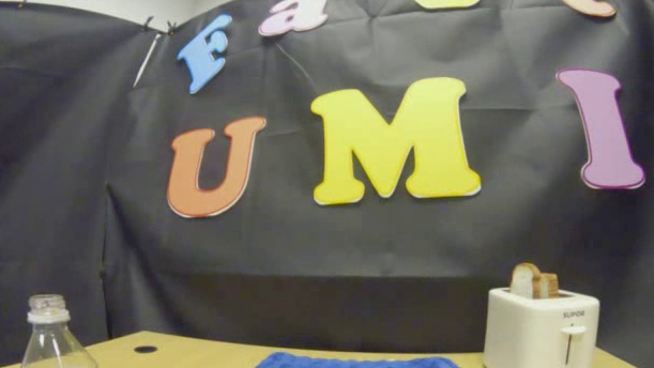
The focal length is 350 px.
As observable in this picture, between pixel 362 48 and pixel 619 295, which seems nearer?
pixel 619 295

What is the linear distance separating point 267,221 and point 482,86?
635 mm

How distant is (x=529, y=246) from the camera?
0.62 m

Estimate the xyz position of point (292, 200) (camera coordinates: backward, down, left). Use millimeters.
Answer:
(-854, 43, 81)

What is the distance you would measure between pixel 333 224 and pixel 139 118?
35.14 inches

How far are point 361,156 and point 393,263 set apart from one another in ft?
0.94

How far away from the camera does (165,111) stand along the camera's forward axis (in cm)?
117.5

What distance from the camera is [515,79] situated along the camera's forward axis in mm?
712

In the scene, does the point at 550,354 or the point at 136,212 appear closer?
the point at 550,354

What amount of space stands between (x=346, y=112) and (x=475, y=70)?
1.112 ft

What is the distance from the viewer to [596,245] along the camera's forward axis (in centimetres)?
56.2

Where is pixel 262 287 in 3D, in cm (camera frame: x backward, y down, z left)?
(-81.1, 27.8, 15.7)

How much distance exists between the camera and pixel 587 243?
57.1 centimetres

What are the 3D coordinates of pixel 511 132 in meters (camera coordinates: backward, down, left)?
(-0.684, -0.153, -0.383)

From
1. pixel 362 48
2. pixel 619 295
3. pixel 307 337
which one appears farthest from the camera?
pixel 362 48

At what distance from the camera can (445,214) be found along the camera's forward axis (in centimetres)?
70.3

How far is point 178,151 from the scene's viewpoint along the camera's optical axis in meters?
1.07

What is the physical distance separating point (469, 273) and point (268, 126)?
2.150 feet

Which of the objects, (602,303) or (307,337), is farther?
(307,337)

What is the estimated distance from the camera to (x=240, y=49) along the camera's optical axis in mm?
1124

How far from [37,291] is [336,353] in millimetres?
914

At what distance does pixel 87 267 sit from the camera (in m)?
0.94

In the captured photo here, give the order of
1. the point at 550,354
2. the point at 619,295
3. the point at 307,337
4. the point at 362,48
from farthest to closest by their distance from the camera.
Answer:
the point at 362,48, the point at 307,337, the point at 619,295, the point at 550,354
